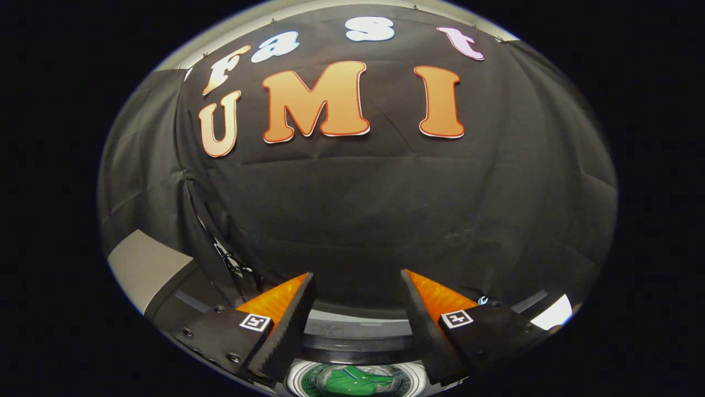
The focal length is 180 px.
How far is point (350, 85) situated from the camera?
45.3 cm

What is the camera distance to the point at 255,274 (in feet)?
3.510

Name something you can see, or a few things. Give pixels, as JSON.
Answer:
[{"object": "green garment", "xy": [352, 381]}]

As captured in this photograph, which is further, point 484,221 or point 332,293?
point 332,293

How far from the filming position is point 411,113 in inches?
18.77

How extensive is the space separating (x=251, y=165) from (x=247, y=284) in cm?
97.9

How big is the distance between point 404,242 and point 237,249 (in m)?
1.029

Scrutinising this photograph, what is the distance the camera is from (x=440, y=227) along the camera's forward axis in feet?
2.082

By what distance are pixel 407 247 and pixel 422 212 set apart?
0.189 meters

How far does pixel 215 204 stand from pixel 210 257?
0.373m

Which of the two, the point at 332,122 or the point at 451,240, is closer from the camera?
the point at 332,122

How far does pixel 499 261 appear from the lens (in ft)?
2.184

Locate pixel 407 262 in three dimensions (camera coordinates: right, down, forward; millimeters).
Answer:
(217, 280, 731)

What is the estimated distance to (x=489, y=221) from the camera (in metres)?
0.597

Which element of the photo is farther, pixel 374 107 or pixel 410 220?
pixel 410 220

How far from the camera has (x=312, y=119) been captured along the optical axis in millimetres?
515

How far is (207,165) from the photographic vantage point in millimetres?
663

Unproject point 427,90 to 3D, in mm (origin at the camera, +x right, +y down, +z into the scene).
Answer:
(225, -427, 435)
